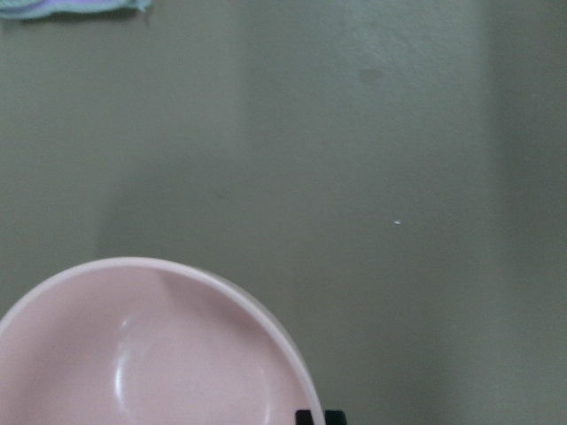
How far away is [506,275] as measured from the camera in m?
0.195

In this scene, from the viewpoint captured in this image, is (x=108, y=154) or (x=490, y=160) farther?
(x=108, y=154)

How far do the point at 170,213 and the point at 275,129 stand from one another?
7.2 centimetres

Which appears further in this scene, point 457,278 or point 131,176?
point 131,176

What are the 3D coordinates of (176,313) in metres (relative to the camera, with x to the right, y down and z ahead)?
(-0.050, 0.049, 0.193)

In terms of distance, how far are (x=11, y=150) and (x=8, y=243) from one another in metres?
0.053

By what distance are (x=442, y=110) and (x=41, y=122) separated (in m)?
0.216

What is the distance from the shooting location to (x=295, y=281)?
0.209 meters

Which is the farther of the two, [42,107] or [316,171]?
[42,107]

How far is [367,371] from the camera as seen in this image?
20.4 centimetres

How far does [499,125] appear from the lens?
196mm

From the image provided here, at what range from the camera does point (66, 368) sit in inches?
7.17

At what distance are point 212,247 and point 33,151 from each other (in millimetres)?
117

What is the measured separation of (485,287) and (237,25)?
0.596ft

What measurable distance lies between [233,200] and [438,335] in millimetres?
122

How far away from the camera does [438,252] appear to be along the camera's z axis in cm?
19.9

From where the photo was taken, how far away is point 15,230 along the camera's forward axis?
232 mm

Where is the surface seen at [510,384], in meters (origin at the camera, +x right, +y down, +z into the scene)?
(0.109, 0.083, 0.195)

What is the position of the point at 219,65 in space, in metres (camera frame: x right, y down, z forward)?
(-0.034, -0.077, 0.215)

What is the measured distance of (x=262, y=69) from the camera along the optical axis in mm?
212

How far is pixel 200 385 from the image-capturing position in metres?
0.194
